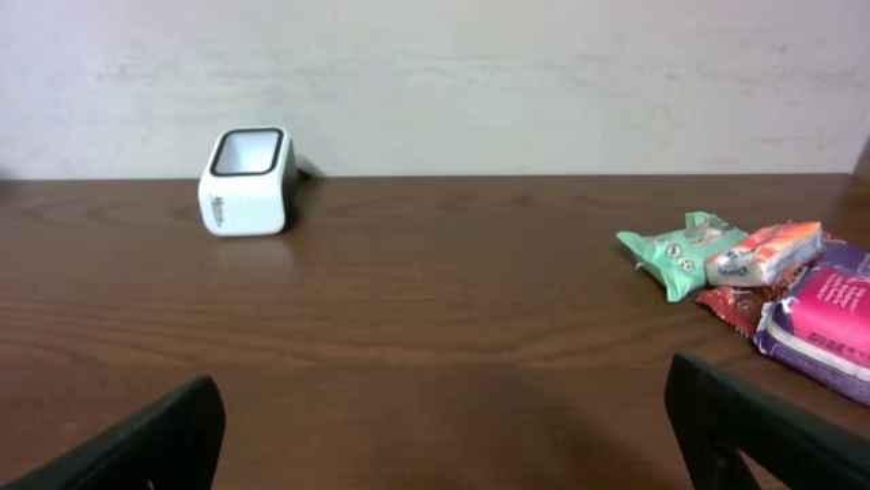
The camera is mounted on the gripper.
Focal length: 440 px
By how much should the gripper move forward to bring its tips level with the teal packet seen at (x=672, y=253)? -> About 27.3 centimeters, forward only.
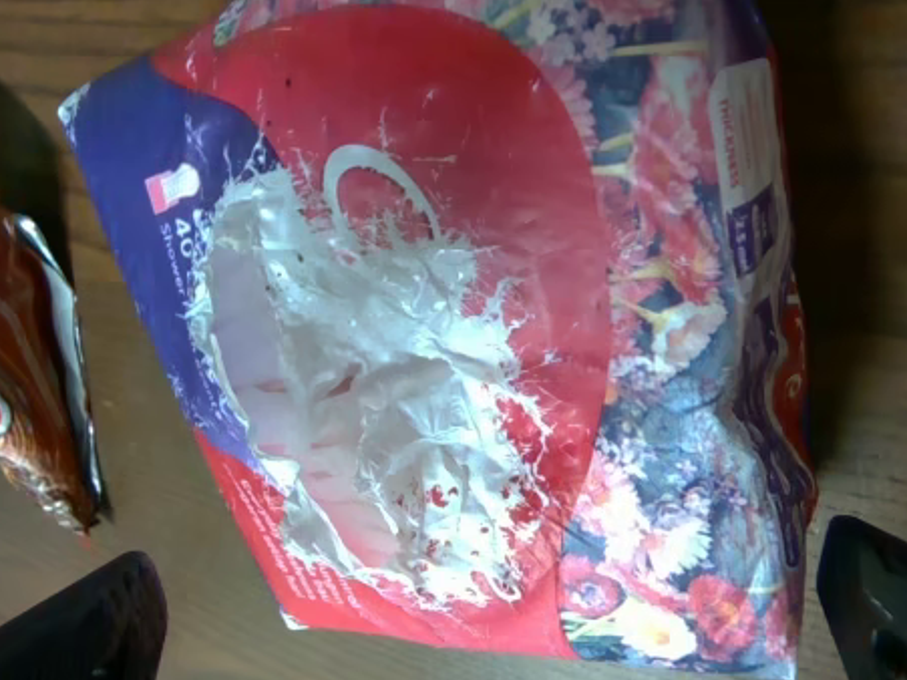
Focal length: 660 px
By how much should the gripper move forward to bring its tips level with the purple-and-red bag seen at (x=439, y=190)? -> About 1.9 centimeters, forward only.
